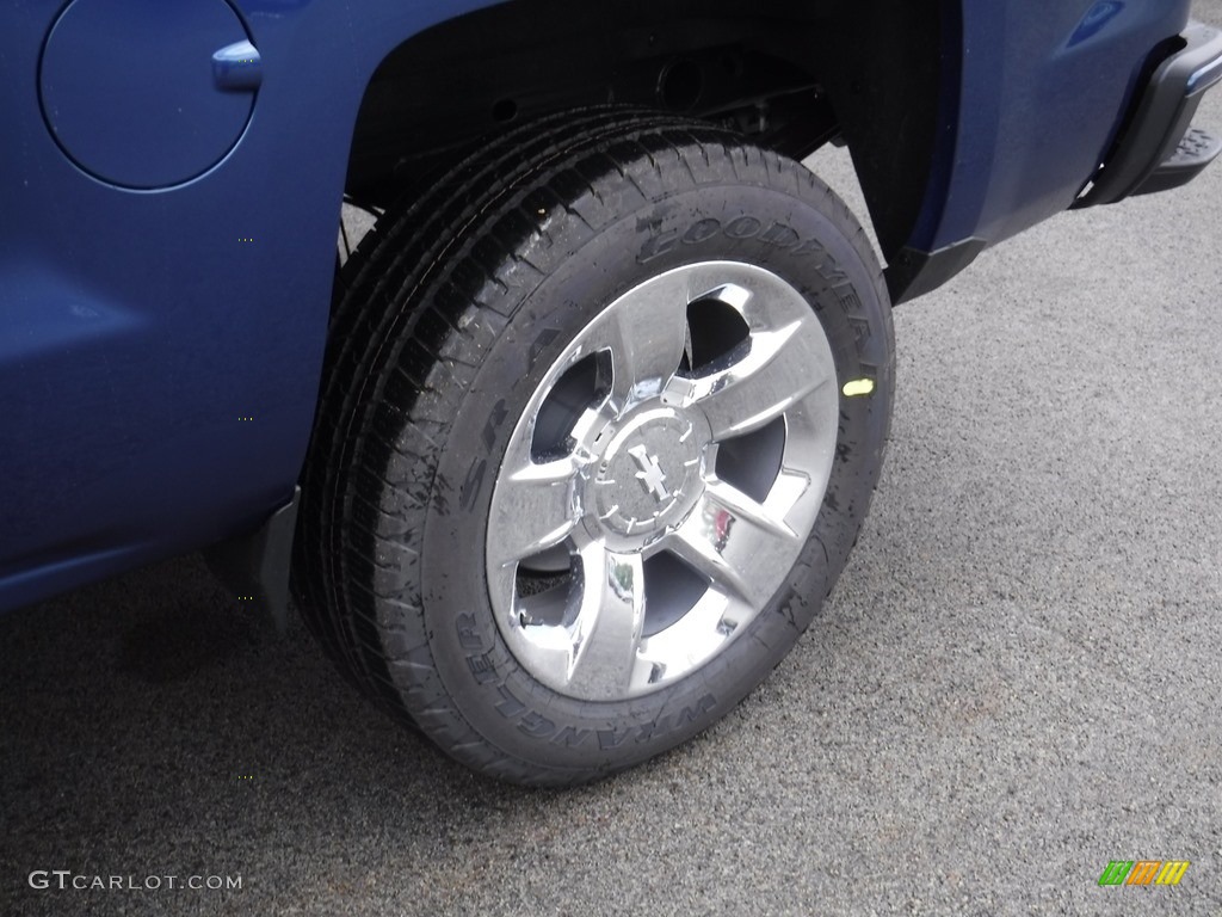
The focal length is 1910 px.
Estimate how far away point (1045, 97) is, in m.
2.274
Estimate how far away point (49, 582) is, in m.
1.849
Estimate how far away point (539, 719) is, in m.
2.217
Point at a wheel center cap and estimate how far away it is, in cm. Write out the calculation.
Position in the image: (647, 474)
Opposite edges: (604, 536), (684, 412)
Size in the image = sqrt((684 - 604)^2 + (536 - 412)^2) = 148 px
Physical size ≈ 17.2 cm
Depth = focal length * physical size / size in the image = 1910 * 17.2 / 148 = 222.0 cm
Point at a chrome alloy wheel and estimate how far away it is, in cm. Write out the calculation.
Position in the image: (662, 481)
Opposite edges: (553, 688), (772, 272)
Size in the image = sqrt((772 - 553)^2 + (688 - 272)^2) = 470 px
Physical size ≈ 55.4 cm
Depth = focal length * physical size / size in the image = 1910 * 55.4 / 470 = 225.1 cm
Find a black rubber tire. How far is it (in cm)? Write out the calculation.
Position in the image: (475, 377)
Opposite edges: (397, 711), (696, 123)
Size in the image = sqrt((696 - 397)^2 + (711 - 123)^2) = 660 px
Physical size ≈ 71.2 cm
Depth = focal length * physical size / size in the image = 1910 * 71.2 / 660 = 206.0 cm
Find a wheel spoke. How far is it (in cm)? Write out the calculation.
Position in the image: (763, 379)
Opposite edges: (705, 412), (824, 344)
Size in the image = sqrt((824 - 705)^2 + (412 - 344)^2) = 137 px
Physical size ≈ 16.3 cm
Depth = focal length * physical size / size in the image = 1910 * 16.3 / 137 = 227.2 cm
